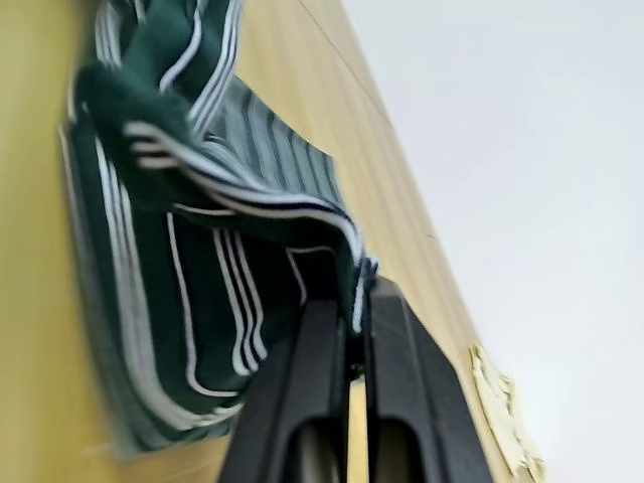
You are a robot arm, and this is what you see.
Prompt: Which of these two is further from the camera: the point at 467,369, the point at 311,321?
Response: That would be the point at 467,369.

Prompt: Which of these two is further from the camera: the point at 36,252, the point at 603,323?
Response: That would be the point at 603,323.

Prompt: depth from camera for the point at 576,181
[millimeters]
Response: Around 579 mm.

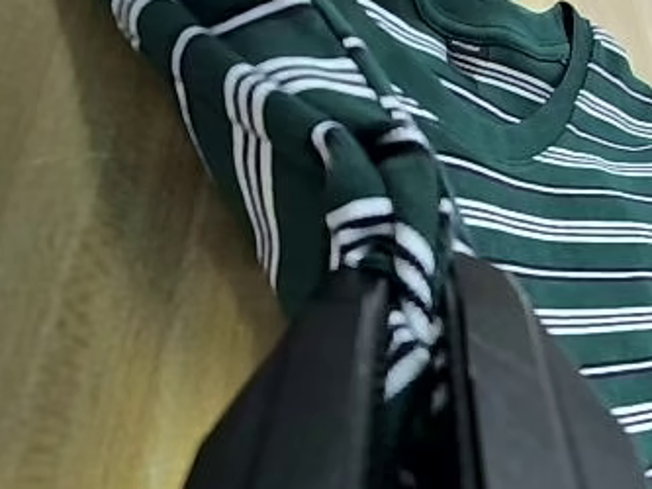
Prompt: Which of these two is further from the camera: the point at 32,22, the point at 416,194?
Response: That would be the point at 32,22.

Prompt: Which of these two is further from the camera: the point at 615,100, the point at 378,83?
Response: That would be the point at 615,100.

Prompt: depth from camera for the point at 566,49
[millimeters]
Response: Around 274 mm.

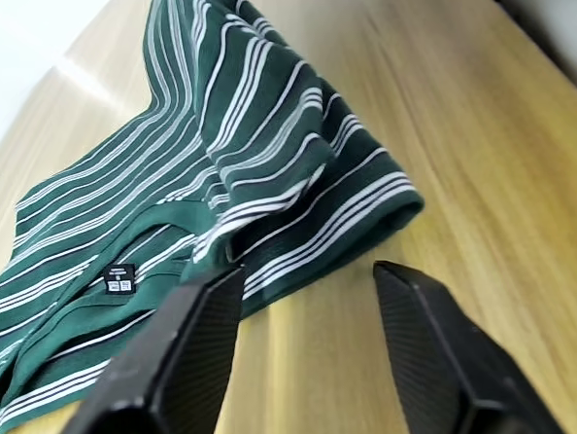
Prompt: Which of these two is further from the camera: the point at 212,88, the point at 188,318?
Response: That would be the point at 212,88.

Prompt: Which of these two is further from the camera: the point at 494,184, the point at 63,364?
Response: That would be the point at 63,364.

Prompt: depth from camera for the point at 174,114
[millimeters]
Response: Around 242 mm.

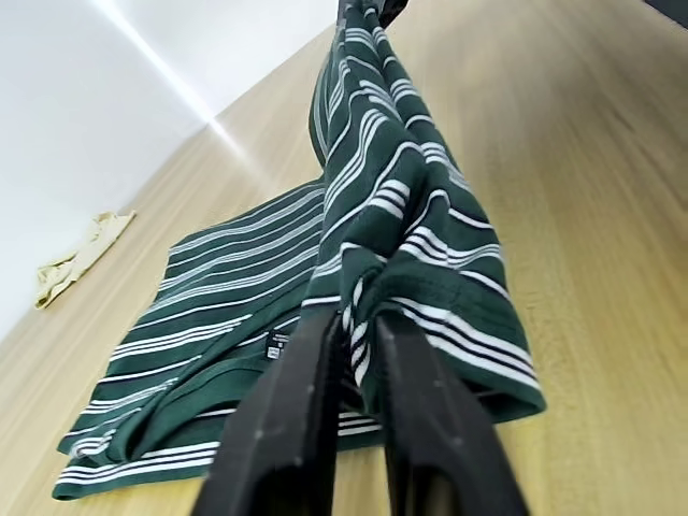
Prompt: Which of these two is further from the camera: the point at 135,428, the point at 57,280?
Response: That would be the point at 57,280.

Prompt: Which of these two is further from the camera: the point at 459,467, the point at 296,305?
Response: That would be the point at 296,305.

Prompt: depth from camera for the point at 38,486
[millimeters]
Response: Around 241 mm.

